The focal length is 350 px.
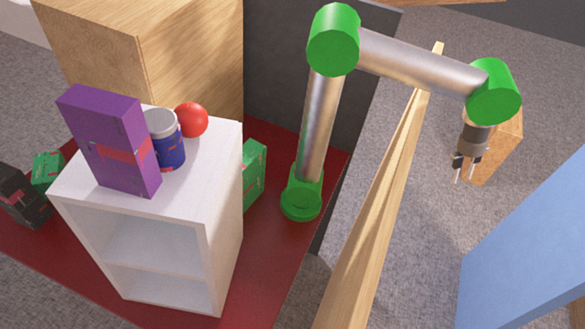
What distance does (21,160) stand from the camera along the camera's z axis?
2201mm

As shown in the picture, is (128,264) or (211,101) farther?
(211,101)

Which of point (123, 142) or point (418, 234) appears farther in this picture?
point (418, 234)

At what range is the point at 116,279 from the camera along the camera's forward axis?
2.656 ft

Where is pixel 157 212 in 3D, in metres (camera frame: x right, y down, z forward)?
(-0.213, 0.076, 0.550)

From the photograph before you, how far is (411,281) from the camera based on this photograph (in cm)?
195.0

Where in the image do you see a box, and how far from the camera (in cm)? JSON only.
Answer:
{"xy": [112, 139], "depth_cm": 46.6}

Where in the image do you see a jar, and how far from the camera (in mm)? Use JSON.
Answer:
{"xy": [166, 138], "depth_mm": 544}

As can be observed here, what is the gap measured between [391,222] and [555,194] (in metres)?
1.217

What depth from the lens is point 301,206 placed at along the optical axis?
1.061 metres

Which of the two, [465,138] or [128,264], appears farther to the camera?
[465,138]

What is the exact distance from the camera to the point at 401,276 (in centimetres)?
196.2

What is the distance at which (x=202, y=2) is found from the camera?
0.839 metres

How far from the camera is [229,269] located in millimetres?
900

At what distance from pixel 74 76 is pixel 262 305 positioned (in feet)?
2.459

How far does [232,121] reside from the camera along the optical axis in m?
0.701

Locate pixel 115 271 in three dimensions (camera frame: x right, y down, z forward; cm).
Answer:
(-40.4, 24.3, 79.5)

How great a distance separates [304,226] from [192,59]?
1.932 ft

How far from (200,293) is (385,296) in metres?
1.269
